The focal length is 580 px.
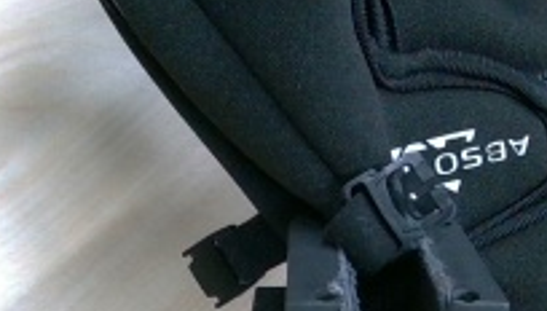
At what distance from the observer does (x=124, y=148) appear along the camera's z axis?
203mm

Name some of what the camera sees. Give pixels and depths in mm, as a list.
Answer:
- small black plastic clip [403,194]: 95 mm

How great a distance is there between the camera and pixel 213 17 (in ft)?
0.321

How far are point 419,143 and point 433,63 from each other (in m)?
0.018

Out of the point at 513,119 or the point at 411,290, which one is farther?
the point at 513,119

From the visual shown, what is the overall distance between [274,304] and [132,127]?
13.4cm

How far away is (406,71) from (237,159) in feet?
0.123

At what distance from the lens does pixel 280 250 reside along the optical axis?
112 mm

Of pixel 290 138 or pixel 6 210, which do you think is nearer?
pixel 290 138

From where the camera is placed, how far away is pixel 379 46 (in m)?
0.113

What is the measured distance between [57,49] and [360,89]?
0.479 feet

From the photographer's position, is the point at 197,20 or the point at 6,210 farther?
the point at 6,210

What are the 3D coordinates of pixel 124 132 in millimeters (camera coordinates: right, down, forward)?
(-51, -7, 207)

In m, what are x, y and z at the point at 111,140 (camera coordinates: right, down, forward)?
(-0.054, -0.004, 0.203)

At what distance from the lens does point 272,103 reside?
98mm

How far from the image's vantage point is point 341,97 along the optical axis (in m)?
0.098

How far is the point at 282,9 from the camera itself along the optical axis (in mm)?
99

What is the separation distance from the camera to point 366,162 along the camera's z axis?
0.097 metres
